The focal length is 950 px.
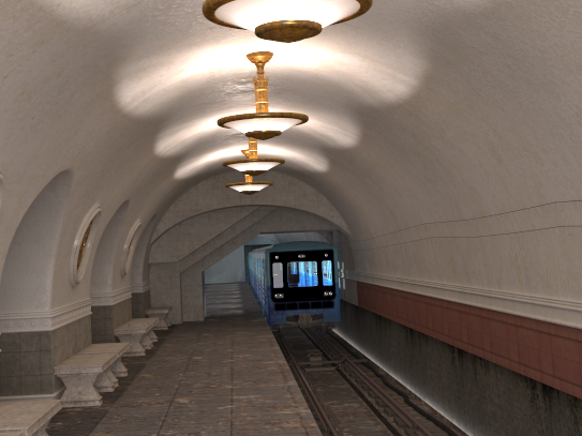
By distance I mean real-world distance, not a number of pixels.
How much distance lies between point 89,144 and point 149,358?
767 cm

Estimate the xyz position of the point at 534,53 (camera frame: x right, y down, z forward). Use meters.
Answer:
(1.86, -1.27, 7.28)

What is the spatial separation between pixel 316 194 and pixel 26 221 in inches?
541

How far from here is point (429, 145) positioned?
12.0 meters

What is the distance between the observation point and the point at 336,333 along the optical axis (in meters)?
32.1

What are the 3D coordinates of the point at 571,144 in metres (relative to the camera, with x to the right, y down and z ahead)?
(2.35, -0.62, 8.01)

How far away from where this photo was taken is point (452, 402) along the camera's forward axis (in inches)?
603

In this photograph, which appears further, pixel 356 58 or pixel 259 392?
pixel 259 392

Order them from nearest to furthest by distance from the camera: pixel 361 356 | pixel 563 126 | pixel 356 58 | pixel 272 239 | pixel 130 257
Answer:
1. pixel 563 126
2. pixel 356 58
3. pixel 130 257
4. pixel 361 356
5. pixel 272 239

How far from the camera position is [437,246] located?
14929 millimetres

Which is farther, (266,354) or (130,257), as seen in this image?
(130,257)

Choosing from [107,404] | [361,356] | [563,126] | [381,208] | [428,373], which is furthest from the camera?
[361,356]

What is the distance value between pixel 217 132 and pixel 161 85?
578 cm

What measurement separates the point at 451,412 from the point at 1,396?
23.5 feet

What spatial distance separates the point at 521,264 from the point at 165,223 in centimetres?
1498

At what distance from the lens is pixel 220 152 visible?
19664mm

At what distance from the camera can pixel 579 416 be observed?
9.66m

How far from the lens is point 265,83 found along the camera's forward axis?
34.3 ft

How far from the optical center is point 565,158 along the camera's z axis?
328 inches

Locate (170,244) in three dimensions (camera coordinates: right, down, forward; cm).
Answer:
(-322, 71, 2546)

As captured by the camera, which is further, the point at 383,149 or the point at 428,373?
the point at 428,373

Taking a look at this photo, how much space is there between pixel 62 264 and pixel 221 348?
21.9ft

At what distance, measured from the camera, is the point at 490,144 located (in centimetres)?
994
